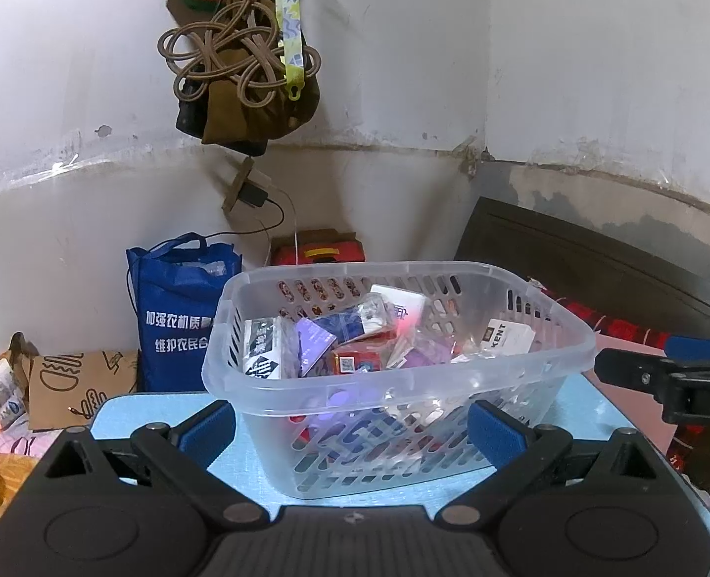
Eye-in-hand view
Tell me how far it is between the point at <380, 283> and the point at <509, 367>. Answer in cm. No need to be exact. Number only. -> 18
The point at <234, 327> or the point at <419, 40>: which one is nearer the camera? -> point at <234, 327>
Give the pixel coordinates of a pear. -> not found
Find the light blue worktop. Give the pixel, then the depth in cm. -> <152, 412>, 32 cm
